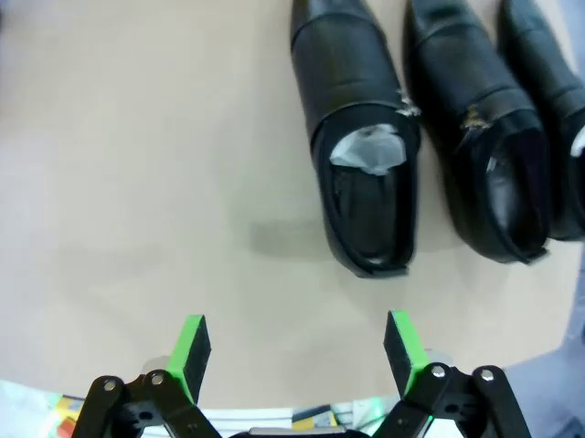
Measured from the camera, the spot at (271, 279) is 13 in away.
The depth of the spot at (516, 283) is 13 in.
The z-distance from the camera to the spot at (266, 140) is 12 in.
The spot at (113, 85) has a depth from the camera of 11 in.
The camera sees the spot at (217, 45) at a depth of 11 in.
The camera sees the spot at (147, 341) at a depth of 13 in.
